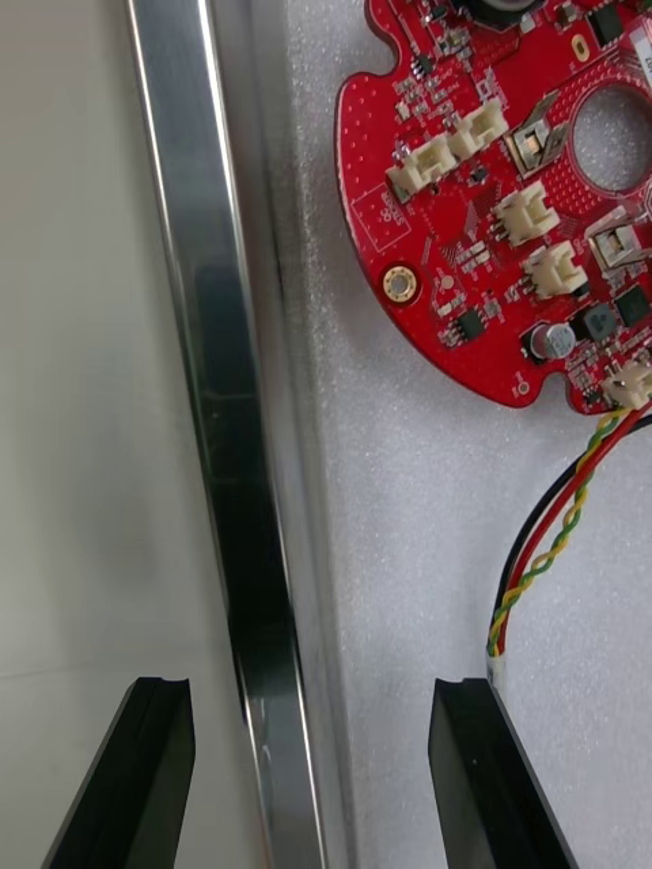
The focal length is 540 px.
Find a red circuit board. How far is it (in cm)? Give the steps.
Position in the image: (438, 234)
Edges: (493, 29), (493, 399)
Apparent size = 399 - 29 = 370 px
True size ~ 6.3 cm
Distance from the camera = focal length * true size / apparent size = 540 * 6.3 / 370 = 9.2 cm
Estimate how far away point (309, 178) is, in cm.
10.1
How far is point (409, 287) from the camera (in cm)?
9.4
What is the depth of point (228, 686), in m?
0.132
